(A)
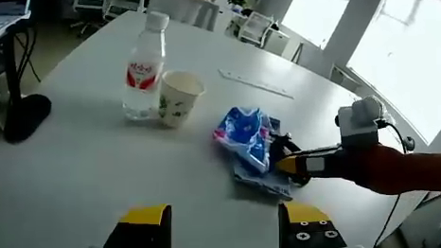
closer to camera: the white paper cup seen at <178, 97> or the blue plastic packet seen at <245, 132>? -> The white paper cup, it seems.
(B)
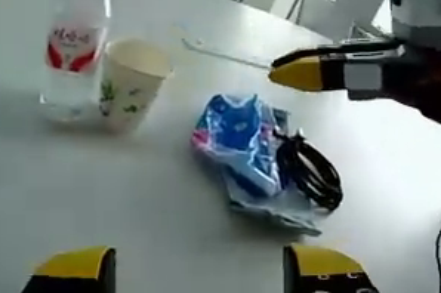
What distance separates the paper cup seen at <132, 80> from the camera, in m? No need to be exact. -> Approximately 0.28 m.
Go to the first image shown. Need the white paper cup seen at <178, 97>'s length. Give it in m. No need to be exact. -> Estimated 0.09 m.
